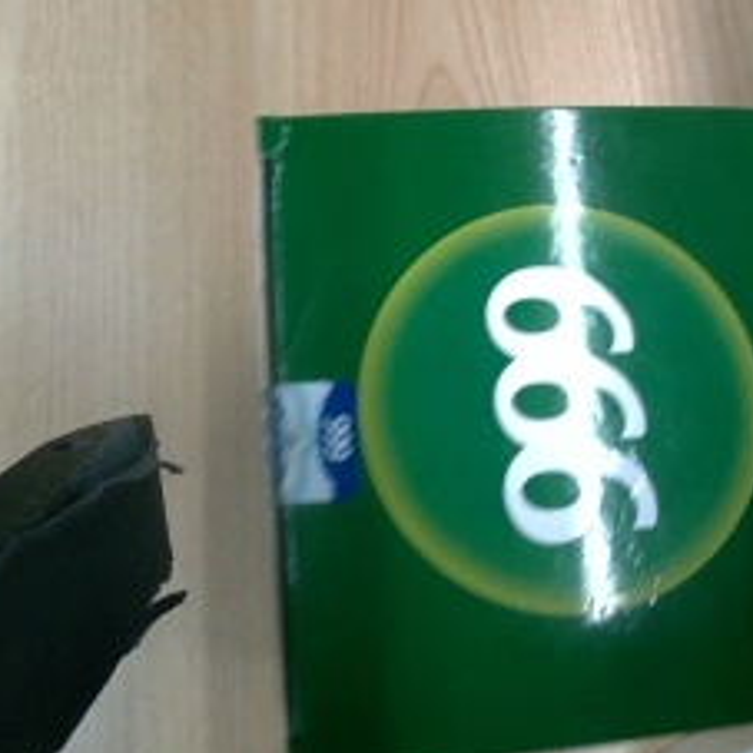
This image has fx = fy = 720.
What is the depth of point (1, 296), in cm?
16.6
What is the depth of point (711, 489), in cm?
9.5
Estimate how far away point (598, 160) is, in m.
0.102
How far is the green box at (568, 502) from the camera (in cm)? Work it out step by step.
Physical span ≈ 8.4 cm
Edges: (549, 111), (581, 741)
Span in the image = √((581 - 549)² + (741 - 111)²) = 631 px
Depth = focal length × physical span / span in the image = 720 × 8.4 / 631 = 9.6 cm
